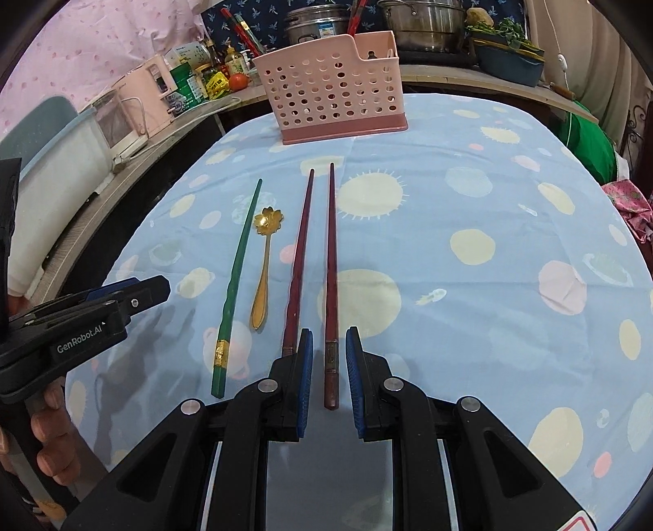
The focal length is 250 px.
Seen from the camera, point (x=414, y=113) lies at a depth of 33cm.
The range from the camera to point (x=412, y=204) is 20cm.
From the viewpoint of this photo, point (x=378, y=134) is 29cm away.
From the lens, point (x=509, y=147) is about 23cm away.
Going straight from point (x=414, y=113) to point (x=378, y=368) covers 39cm.
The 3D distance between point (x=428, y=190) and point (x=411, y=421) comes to 20cm.
